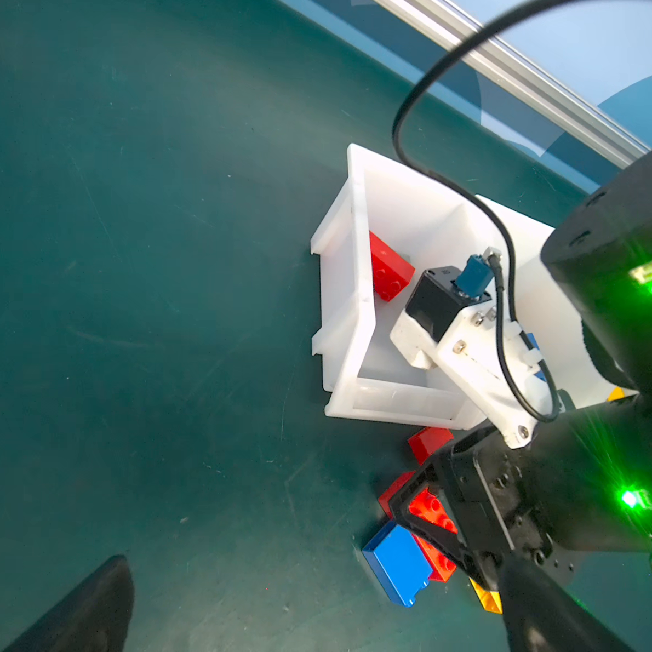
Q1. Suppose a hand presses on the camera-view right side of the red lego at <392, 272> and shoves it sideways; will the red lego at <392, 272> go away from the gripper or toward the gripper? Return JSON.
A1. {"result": "toward the gripper"}

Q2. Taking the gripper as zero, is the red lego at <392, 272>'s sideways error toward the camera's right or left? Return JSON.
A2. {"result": "right"}

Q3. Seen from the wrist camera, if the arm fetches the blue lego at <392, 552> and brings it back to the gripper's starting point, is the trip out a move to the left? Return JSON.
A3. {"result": "no"}

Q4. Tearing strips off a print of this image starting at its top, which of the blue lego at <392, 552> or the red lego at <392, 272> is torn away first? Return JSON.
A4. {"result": "the red lego"}

